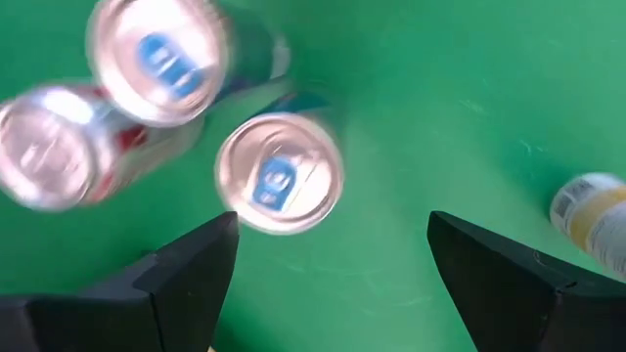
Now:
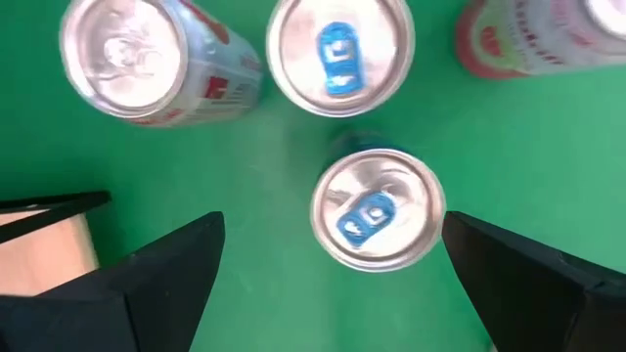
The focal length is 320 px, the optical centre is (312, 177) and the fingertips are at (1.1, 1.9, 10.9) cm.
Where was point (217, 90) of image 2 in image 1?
[136, 139]
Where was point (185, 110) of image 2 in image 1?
[115, 172]
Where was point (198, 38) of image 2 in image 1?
[89, 111]
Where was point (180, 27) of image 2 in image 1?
[62, 113]
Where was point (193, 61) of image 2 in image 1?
[90, 132]
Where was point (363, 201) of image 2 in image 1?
[264, 171]
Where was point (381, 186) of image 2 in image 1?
[272, 151]
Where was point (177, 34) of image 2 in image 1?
[63, 120]
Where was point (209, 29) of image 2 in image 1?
[95, 97]
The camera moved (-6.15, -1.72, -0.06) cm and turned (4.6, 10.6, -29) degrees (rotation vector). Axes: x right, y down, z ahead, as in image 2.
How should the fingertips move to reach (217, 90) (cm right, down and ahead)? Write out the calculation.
In image 1: (136, 139)
Lens distortion: small
Corrected for the turn = (136, 139) rotated by (-4.6, -10.6, 29) degrees = (97, 57)
Disparity in x = 97 - 217 = -120 px
Pixels from centre = 97 - 312 = -215 px
Depth = (focal length * move right - pixels from centre * move ahead) / disparity = (320 * (-6.15) - (-215) * (-0.06)) / (-120) = (-1968 - 12.9) / (-120) = -1980.9 / (-120) = 16.5 cm
Right of the camera = (x - centre x) * depth / focal length = (217 - 312) * 16.5 / 320 = -4.9 cm
Down from the camera = (y - centre y) * depth / focal length = (90 - 177) * 16.5 / 320 = -4.5 cm
From the fingertips = (right, down, depth) - fingertips = (-4.9, -4.5, 16.5) - (1.1, 1.9, 10.9) = (-6.0, -6.4, 5.6) cm
Is that point where the fingertips would close? no
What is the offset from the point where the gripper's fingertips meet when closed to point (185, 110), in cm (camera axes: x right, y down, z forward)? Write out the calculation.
In image 1: (115, 172)
Lens distortion: small
Corrected for the turn = (115, 172) rotated by (-4.6, -10.6, 29) degrees = (53, 74)
Disparity in x = 53 - 185 = -132 px
Pixels from centre = 53 - 312 = -259 px
Depth = (focal length * move right - pixels from centre * move ahead) / disparity = (320 * (-6.15) - (-259) * (-0.06)) / (-132) = (-1968 - 15.54) / (-132) = -1983.54 / (-132) = 15.0 cm
Right of the camera = (x - centre x) * depth / focal length = (185 - 312) * 15.0 / 320 = -6.0 cm
Down from the camera = (y - centre y) * depth / focal length = (110 - 177) * 15.0 / 320 = -3.1 cm
From the fingertips = (right, down, depth) - fingertips = (-6.0, -3.1, 15.0) - (1.1, 1.9, 10.9) = (-7.1, -5.0, 4.1) cm
Is that point where the fingertips would close? no
